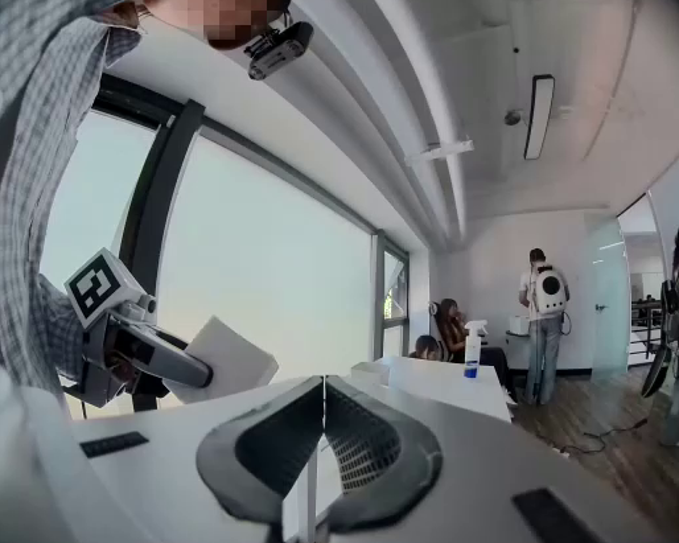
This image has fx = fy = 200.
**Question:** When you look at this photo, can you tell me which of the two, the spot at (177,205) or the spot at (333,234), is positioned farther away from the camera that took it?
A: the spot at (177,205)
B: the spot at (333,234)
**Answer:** B

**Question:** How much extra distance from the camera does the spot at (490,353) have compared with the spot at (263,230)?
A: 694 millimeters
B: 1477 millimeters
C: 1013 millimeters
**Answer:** A

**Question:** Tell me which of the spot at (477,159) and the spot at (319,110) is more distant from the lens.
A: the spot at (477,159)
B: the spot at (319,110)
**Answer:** A

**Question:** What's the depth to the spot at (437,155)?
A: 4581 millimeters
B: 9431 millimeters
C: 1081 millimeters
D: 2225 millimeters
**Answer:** C

